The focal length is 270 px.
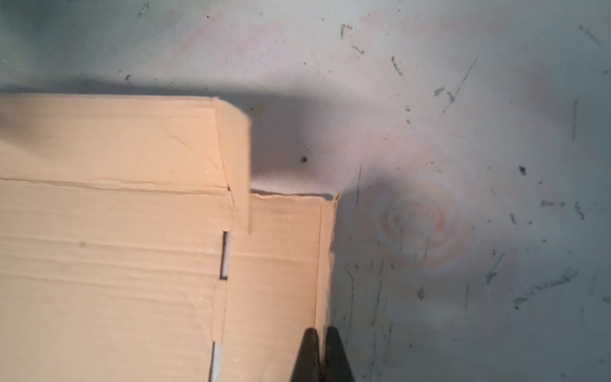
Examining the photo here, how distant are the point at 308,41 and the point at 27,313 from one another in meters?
0.181

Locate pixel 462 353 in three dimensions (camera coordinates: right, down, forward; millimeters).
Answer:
(64, 62, 108)

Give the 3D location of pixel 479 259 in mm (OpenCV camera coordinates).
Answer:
(74, 27, 111)

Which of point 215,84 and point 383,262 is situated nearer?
point 383,262

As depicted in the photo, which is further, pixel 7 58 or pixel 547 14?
pixel 7 58

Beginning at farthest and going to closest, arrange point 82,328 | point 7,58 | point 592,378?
point 7,58 > point 82,328 > point 592,378

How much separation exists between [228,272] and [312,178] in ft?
0.178

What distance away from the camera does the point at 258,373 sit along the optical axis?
11.6 centimetres

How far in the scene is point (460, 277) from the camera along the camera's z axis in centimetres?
11.1

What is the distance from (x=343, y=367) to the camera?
0.244 feet

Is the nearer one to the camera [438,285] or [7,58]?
[438,285]

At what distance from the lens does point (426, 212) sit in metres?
0.116

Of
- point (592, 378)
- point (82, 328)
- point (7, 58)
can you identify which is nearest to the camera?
point (592, 378)

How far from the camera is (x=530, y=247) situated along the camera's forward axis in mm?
109

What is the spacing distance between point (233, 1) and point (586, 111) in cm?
17.4

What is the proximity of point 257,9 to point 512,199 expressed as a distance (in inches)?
5.84

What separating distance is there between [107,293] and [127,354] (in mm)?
27

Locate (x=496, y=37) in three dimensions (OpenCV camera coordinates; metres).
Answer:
(0.089, -0.067, 0.121)

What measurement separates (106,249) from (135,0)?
0.407 feet

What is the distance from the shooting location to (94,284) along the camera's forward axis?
13.0cm

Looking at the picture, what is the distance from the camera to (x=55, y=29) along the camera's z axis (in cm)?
15.5

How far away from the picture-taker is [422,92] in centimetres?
12.2

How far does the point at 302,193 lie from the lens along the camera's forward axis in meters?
0.124
